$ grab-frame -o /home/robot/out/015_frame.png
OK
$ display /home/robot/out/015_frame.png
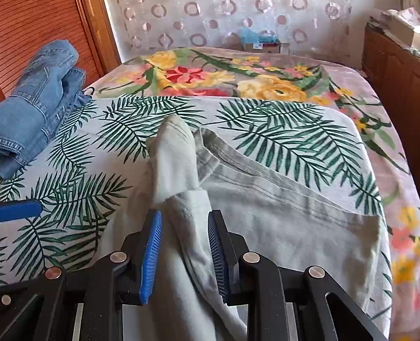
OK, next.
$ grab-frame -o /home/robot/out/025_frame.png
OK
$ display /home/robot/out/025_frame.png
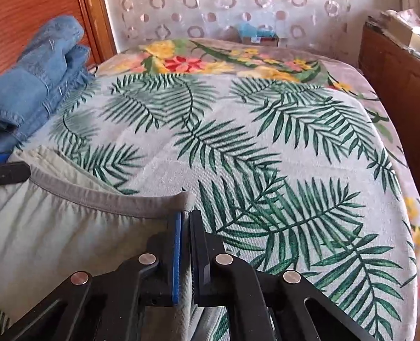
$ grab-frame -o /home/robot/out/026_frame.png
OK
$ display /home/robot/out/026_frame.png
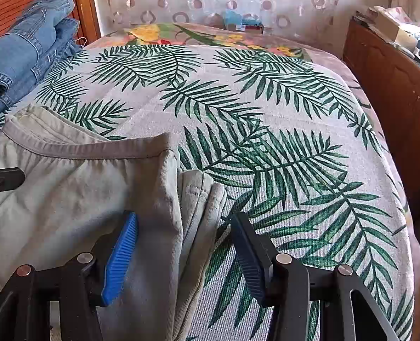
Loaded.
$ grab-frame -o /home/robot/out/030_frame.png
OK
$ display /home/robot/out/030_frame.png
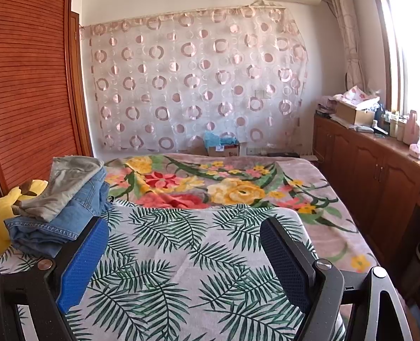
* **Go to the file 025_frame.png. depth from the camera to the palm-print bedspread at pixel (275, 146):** 21.3 cm
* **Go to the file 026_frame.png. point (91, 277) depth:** 6.5 cm
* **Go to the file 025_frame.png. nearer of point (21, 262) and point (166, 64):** Point (21, 262)
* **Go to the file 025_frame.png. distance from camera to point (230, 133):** 22.9 cm
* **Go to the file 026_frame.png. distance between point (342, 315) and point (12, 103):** 39.4 cm
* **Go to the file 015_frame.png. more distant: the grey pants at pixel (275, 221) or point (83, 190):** Point (83, 190)
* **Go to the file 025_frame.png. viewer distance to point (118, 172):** 19.9 cm
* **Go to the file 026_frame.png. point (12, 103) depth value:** 21.6 cm
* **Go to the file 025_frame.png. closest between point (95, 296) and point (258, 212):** Point (95, 296)
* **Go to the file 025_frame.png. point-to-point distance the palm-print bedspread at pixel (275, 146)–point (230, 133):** 4.8 cm
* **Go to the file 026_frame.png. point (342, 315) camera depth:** 4.9 cm
